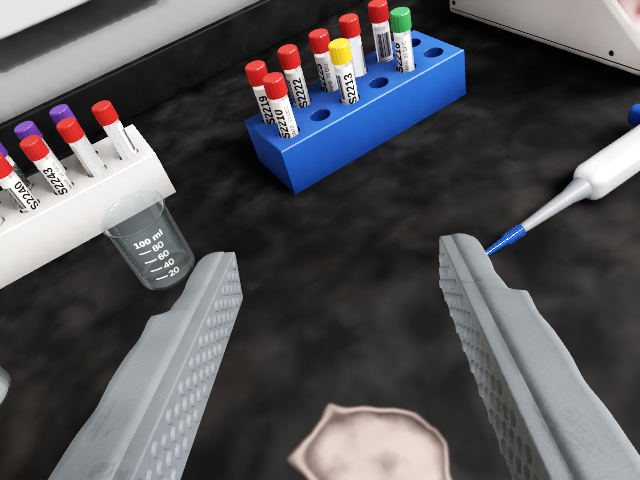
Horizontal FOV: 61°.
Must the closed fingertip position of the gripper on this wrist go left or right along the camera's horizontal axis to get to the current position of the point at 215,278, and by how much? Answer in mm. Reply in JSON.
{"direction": "left", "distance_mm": 35}

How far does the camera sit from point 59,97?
63.6 centimetres

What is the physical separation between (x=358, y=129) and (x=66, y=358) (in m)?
0.320

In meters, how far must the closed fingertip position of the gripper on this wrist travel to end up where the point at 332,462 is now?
0.200

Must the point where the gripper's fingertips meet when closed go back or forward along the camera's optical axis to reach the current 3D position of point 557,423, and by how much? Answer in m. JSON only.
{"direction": "back", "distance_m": 0.083}

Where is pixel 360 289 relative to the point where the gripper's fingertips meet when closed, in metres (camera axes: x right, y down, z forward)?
(0.025, 0.029, 0.244)

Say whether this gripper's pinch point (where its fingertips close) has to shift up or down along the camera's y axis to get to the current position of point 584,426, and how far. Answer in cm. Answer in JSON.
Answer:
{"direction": "down", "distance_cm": 2.0}

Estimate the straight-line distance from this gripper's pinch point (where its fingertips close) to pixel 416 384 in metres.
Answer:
0.207

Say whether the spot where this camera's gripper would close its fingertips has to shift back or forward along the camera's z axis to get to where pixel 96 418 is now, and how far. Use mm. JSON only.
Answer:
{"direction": "back", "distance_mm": 70}

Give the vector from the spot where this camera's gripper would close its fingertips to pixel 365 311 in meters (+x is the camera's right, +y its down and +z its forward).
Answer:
(0.028, 0.044, 0.229)

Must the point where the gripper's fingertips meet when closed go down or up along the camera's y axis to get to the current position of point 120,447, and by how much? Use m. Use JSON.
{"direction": "down", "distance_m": 0.026}

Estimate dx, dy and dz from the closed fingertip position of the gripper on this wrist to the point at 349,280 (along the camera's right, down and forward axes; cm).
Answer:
(1.7, 2.3, 25.3)

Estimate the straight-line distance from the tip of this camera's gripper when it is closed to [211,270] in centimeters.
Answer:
3.9

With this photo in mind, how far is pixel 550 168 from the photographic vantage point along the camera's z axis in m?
0.457

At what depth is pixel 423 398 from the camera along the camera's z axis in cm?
34.0

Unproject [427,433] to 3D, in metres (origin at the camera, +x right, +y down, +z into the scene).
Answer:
(0.065, 0.116, 0.324)

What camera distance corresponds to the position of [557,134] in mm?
485

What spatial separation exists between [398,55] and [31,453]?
0.446m

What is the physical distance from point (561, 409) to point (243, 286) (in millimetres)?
368

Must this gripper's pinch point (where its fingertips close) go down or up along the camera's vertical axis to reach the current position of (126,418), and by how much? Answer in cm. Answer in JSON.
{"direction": "down", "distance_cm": 2.3}
